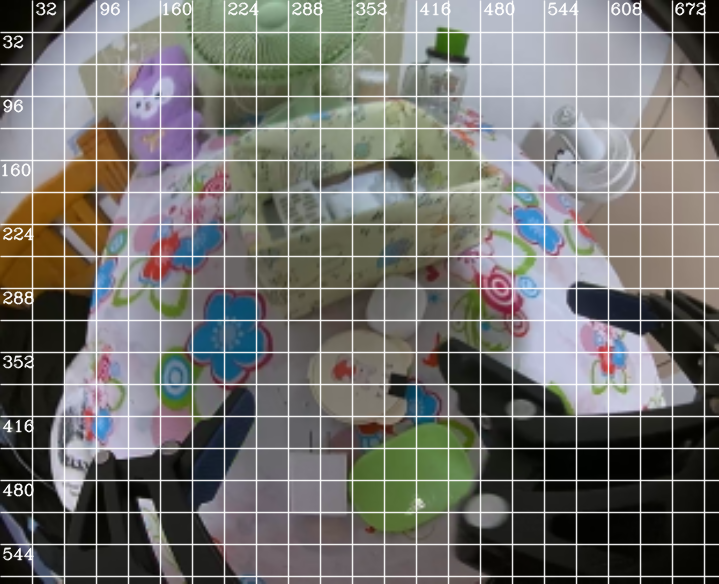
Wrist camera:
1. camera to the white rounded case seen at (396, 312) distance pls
approx. 21.8cm
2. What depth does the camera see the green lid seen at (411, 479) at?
approx. 17.4cm
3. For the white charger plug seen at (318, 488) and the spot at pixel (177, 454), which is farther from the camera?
the white charger plug seen at (318, 488)
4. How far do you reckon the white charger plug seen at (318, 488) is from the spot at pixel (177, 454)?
approx. 12.2cm
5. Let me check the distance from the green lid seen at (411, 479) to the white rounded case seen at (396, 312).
approx. 13.0cm
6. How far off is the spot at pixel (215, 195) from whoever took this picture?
approx. 30.1cm
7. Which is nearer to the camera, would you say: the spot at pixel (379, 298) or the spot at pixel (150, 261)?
the spot at pixel (379, 298)
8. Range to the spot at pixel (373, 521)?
approx. 16.1cm
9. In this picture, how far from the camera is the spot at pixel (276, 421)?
approx. 19.6cm
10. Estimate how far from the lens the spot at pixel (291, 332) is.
approx. 22.6cm
